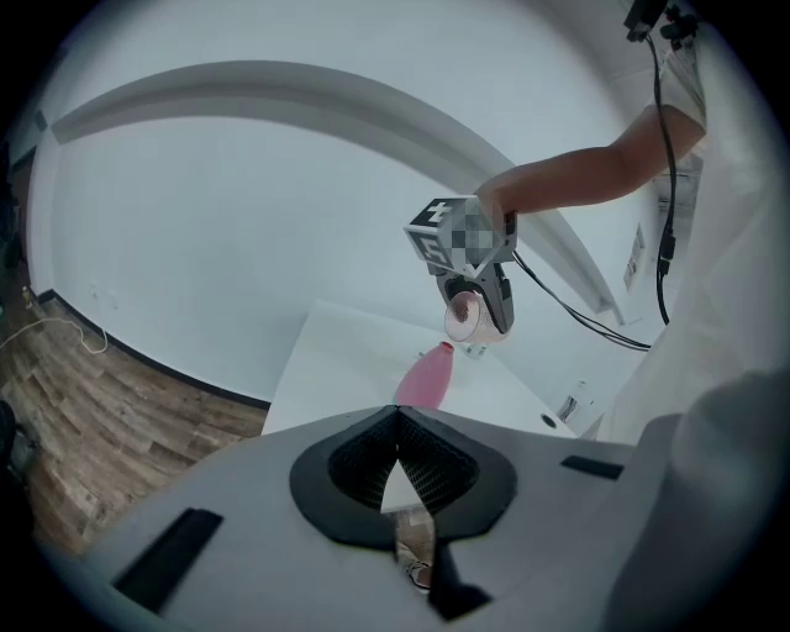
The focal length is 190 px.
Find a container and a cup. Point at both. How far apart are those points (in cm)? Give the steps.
Container: pixel (425, 375), depth ≈ 29.7 cm
Cup: pixel (468, 315), depth ≈ 28.3 cm
Gap across the image ≈ 12.0 cm
Depth gap = 29.7 − 28.3 = 1.4 cm
Straight-line distance = √(gap across the image² + depth gap²) = √(12.0² + 1.4²) = 12.1 cm
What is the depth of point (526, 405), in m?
0.49
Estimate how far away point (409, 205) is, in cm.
62.5
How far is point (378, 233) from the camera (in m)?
0.64
